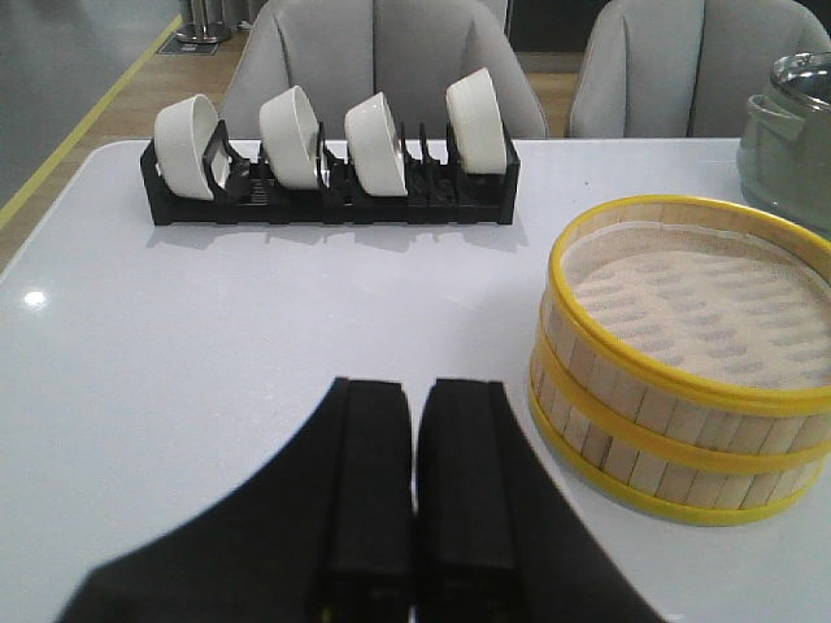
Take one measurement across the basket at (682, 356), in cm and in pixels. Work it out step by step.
Actual span ≈ 24.7 cm
Edges: (680, 197), (680, 519)
Apparent span = 519 - 197 = 322 px
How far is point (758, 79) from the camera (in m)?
1.052
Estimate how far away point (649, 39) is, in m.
1.037
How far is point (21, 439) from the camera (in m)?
0.472
